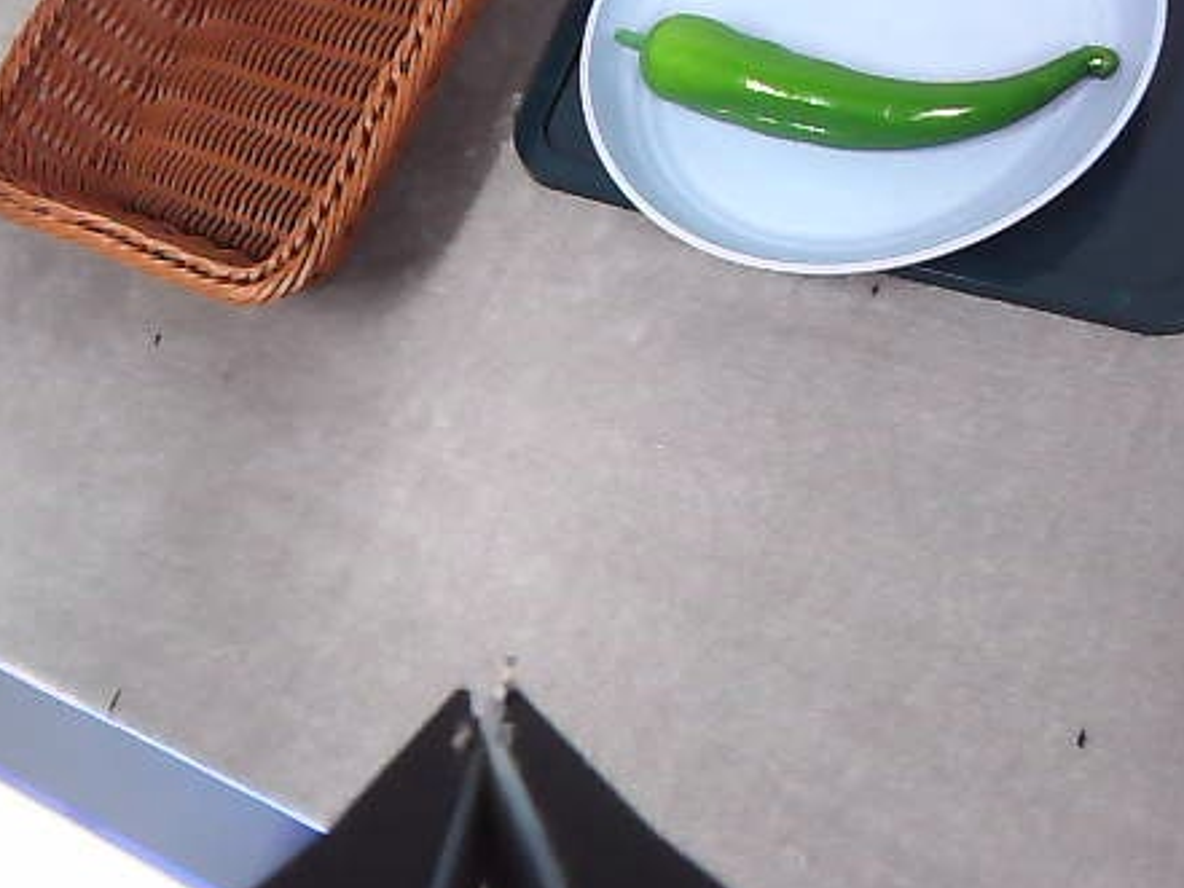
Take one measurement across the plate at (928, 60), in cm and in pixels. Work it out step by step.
True span ≈ 19.7 cm
Endpoints: (583, 60), (1155, 60)
Apparent span = 1155 - 583 = 572 px
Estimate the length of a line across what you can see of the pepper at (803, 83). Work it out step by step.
True span ≈ 14.2 cm
Endpoints: (642, 71), (1049, 103)
Apparent span = √((1049 - 642)² + (103 - 71)²) = 408 px
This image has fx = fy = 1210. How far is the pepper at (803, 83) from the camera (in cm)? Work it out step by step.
Distance from the camera = focal length × true span / apparent span = 1210 × 14.2 / 408 = 42.1 cm
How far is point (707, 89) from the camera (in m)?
0.45
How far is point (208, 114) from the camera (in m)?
0.55
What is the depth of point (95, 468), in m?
0.52
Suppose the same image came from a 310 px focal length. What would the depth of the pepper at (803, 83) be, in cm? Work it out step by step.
Distance from the camera = focal length × true span / apparent span = 310 × 14.2 / 408 = 10.8 cm
